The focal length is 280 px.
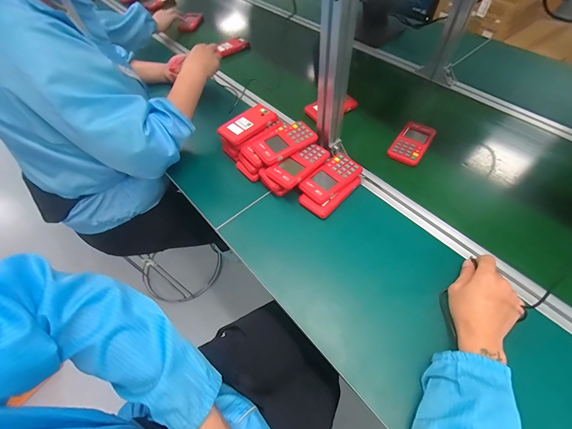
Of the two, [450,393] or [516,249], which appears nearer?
[450,393]

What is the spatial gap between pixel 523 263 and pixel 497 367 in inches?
51.59

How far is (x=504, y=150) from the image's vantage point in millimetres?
2023

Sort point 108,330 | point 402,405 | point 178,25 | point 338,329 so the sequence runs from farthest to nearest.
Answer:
point 178,25
point 338,329
point 402,405
point 108,330

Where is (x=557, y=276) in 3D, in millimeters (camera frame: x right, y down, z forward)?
(1178, 270, 1225)

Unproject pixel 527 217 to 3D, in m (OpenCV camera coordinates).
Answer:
(1.146, 0.016, 1.339)

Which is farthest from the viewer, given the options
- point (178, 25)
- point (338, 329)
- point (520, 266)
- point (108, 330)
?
point (520, 266)

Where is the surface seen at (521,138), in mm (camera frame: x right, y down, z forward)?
(1627, -524, 1954)

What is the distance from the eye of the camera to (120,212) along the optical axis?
0.709 m

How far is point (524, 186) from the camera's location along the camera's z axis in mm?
1329

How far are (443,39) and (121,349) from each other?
2.963 ft

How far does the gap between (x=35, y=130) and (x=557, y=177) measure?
177.9cm

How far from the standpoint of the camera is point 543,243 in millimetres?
1288

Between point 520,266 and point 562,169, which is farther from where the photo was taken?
point 520,266

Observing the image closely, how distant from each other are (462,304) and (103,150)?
0.657 meters

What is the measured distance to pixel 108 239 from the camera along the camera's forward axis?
74.5cm

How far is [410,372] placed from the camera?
0.399 meters

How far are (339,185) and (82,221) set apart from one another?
0.621 m

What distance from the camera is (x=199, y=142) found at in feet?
2.281

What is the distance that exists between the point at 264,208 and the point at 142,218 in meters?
0.388

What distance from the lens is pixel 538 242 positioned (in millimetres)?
1302

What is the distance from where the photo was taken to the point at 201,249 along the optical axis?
148.2 centimetres

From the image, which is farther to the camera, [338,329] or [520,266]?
[520,266]
